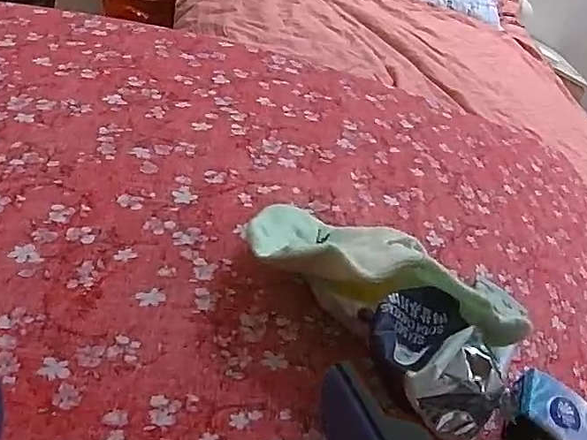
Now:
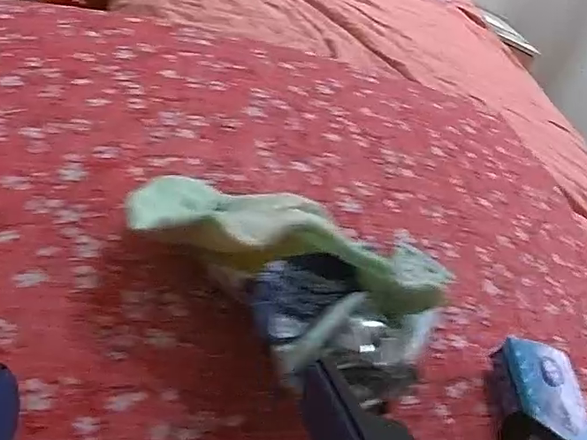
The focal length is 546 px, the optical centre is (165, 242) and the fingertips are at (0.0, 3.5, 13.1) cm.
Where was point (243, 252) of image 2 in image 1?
[361, 283]
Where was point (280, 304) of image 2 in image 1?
[399, 334]
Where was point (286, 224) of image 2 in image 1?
[400, 259]
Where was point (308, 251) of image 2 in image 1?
[419, 285]
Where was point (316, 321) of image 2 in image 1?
[432, 350]
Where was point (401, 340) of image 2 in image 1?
[494, 372]
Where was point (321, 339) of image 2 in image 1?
[441, 368]
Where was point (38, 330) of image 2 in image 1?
[161, 349]
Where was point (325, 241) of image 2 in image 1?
[435, 276]
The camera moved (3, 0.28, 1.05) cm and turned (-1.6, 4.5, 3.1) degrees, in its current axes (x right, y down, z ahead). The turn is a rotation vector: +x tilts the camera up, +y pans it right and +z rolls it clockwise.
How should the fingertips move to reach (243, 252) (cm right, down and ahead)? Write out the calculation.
Same point in image 1: (361, 283)
Lens distortion: too large to triangulate
Depth by eye ≈ 18.8 cm
Right of the camera = (x - centre x) · depth / focal length = (243 - 165) · 18.8 / 546 = 2.7 cm
Down from the camera = (y - centre y) · depth / focal length = (252 - 242) · 18.8 / 546 = 0.3 cm
From the fingertips = (right, down, depth) - fingertips = (2.7, 0.3, 18.8) - (0.0, 3.5, 13.1) = (2.7, -3.2, 5.7) cm
Is that point where the fingertips would close? no
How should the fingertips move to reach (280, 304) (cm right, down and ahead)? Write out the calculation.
Same point in image 1: (399, 334)
Lens distortion: too large to triangulate
Depth by eye ≈ 16.3 cm
Right of the camera = (x - centre x) · depth / focal length = (280 - 165) · 16.3 / 546 = 3.4 cm
Down from the camera = (y - centre y) · depth / focal length = (304 - 242) · 16.3 / 546 = 1.9 cm
From the fingertips = (right, down, depth) - fingertips = (3.4, 1.9, 16.3) - (0.0, 3.5, 13.1) = (3.4, -1.6, 3.2) cm
Is that point where the fingertips would close? no
